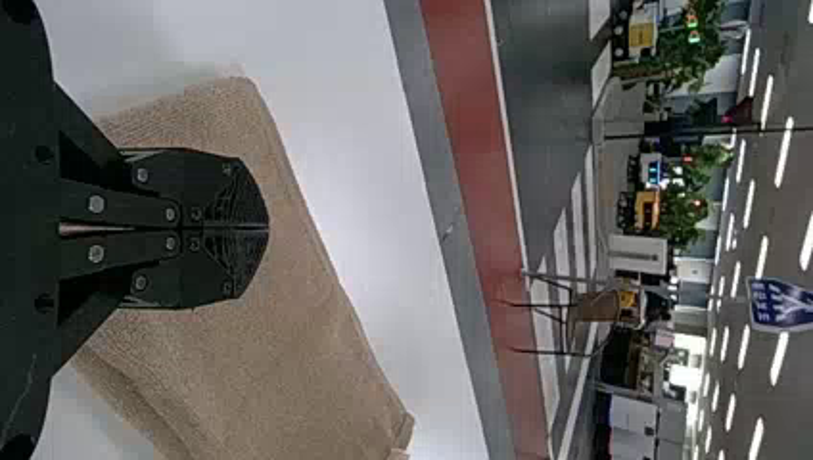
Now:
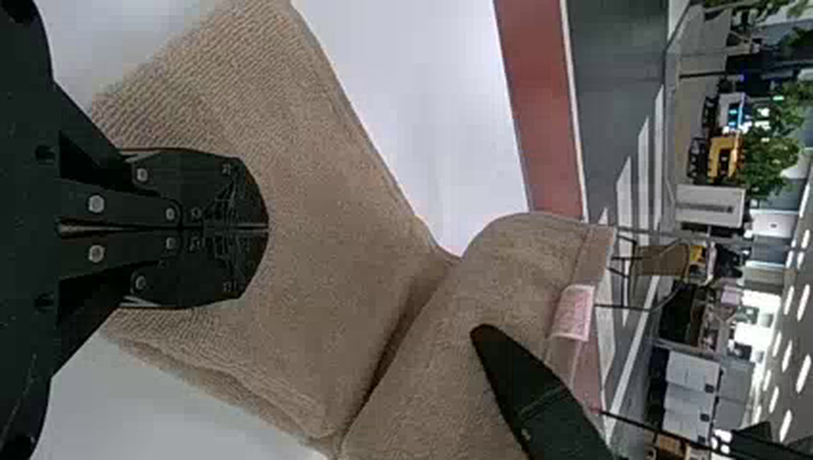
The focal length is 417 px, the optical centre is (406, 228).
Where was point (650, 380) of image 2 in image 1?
[595, 426]
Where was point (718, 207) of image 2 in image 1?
[645, 256]
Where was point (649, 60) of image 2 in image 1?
[578, 123]
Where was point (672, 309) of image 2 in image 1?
[610, 354]
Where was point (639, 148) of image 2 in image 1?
[573, 201]
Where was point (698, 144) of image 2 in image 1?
[625, 198]
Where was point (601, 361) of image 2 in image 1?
[546, 407]
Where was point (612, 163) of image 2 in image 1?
[548, 214]
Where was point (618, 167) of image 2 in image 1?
[554, 218]
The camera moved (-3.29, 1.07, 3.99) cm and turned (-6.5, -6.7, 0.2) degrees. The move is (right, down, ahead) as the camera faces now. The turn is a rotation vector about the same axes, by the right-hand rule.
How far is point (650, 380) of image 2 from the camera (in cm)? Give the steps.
Same point in image 1: (595, 426)
Lens distortion: small
With the camera's turn undone = (595, 426) rotated by (6.5, 6.7, -0.2) degrees = (647, 380)
Parallax in x = 647 - 650 = -3 px, too small to triangulate
Depth: about 770.0 cm
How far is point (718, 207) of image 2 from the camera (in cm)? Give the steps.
Same point in image 1: (645, 256)
Lens distortion: small
With the camera's turn undone = (645, 256) rotated by (6.5, 6.7, -0.2) degrees = (714, 208)
Parallax in x = 714 - 718 = -4 px, too small to triangulate
Depth: about 663.4 cm
